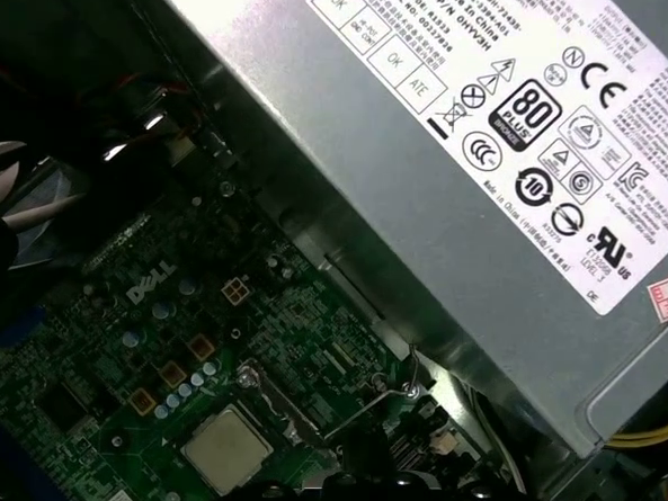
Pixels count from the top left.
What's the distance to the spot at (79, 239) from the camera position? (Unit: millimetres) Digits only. 159
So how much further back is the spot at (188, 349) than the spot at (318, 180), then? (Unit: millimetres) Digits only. 124
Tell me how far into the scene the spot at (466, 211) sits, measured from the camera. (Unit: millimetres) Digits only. 79
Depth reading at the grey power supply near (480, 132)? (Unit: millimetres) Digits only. 80
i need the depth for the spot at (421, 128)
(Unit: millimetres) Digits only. 79
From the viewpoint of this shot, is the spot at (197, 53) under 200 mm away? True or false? True.
